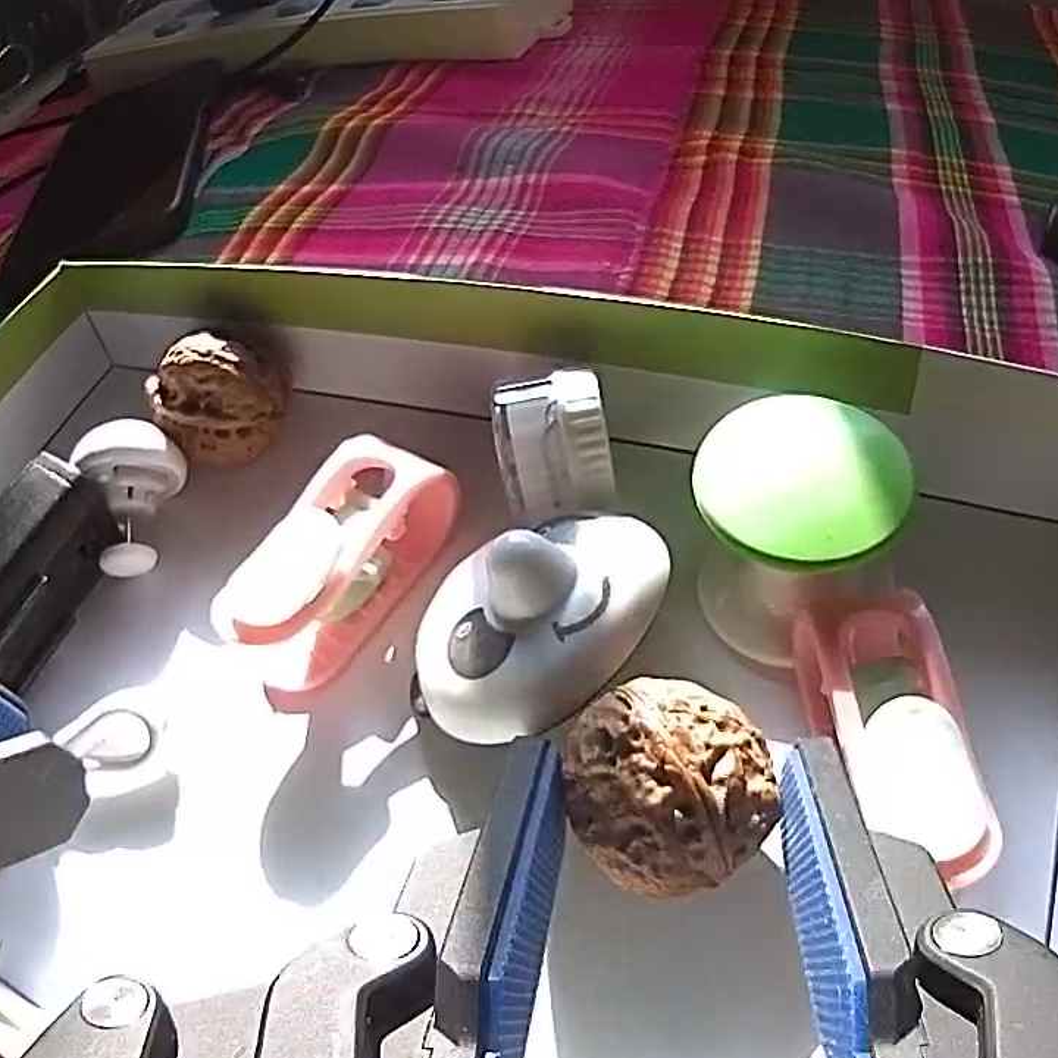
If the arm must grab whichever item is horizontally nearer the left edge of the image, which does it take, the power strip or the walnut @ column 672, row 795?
the power strip

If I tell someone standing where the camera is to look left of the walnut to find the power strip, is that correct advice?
yes

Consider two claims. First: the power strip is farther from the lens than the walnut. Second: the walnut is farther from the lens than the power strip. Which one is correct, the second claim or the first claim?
the first claim

